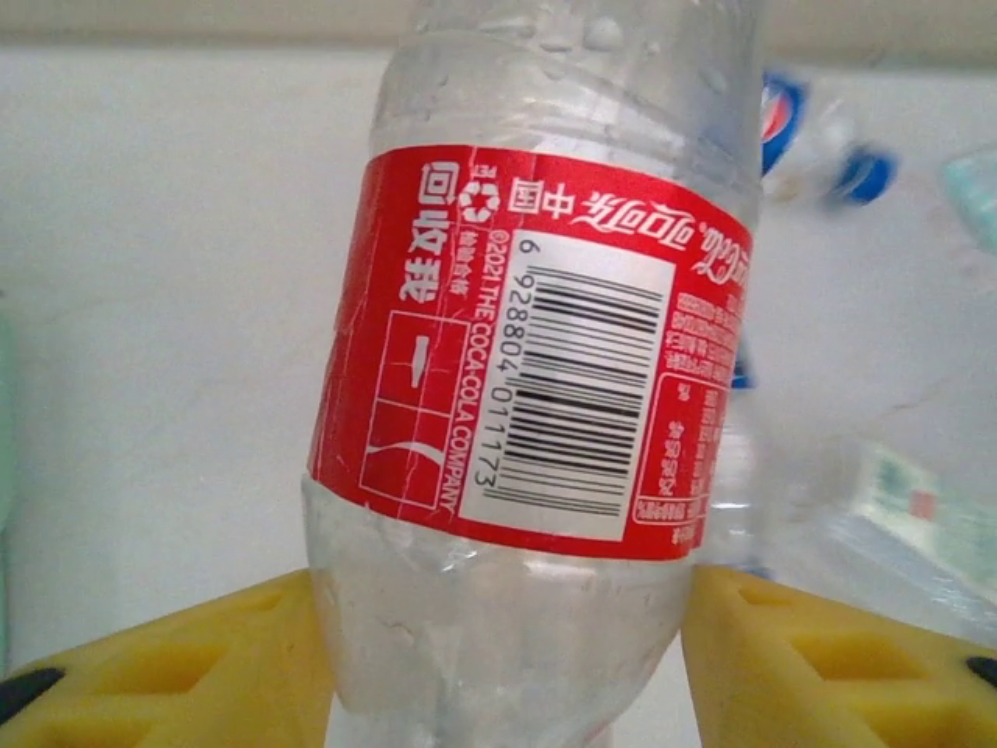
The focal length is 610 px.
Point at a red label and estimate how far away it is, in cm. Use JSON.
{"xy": [531, 365], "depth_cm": 6.8}
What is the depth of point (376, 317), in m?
0.073
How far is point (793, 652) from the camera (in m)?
0.066
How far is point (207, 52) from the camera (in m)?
0.325
